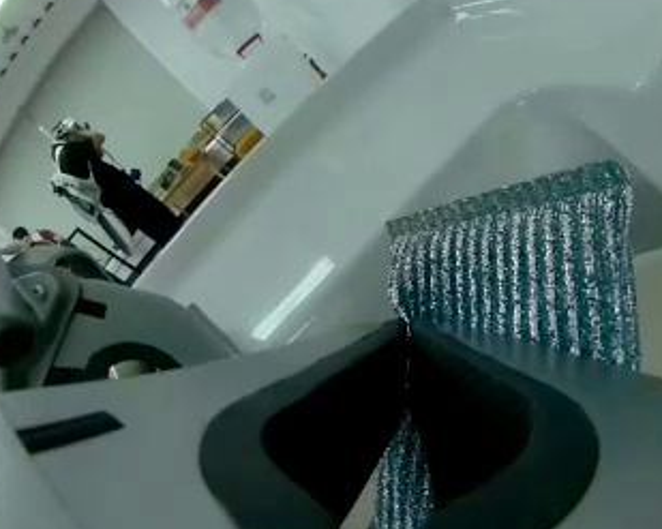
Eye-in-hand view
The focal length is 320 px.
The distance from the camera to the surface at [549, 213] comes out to 9.2 cm.
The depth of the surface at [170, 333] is 14.1 cm.
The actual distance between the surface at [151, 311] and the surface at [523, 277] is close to 14.5 cm.
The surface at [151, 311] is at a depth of 13.9 cm.
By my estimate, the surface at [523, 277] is 9.8 cm from the camera.
